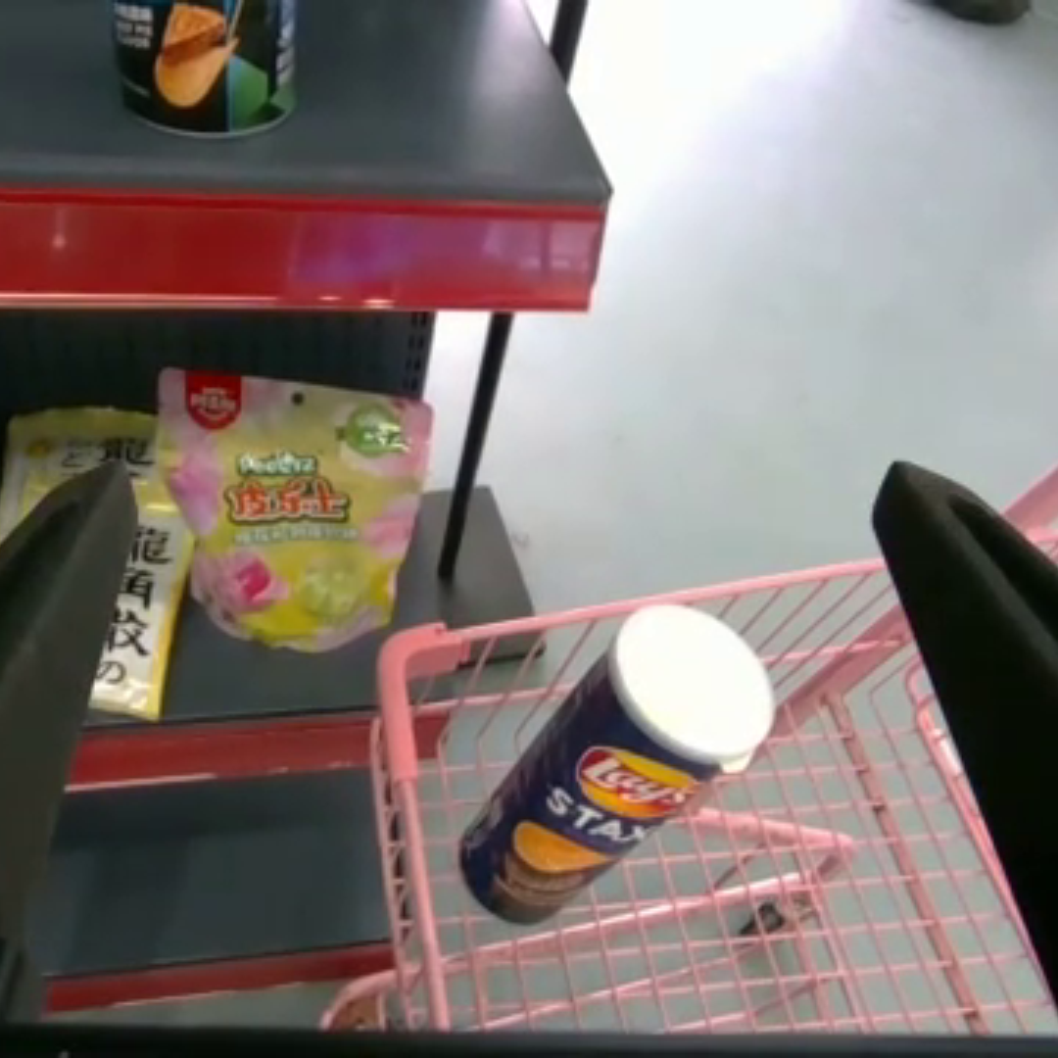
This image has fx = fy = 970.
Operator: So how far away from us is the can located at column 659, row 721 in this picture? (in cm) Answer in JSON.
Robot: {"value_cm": 36.1}
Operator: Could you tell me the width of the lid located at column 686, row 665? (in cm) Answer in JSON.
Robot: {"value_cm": 6.7}
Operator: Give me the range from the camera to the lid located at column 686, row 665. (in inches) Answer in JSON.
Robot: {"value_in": 14.9}
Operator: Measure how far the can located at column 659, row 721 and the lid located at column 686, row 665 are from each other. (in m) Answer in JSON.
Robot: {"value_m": 0.029}
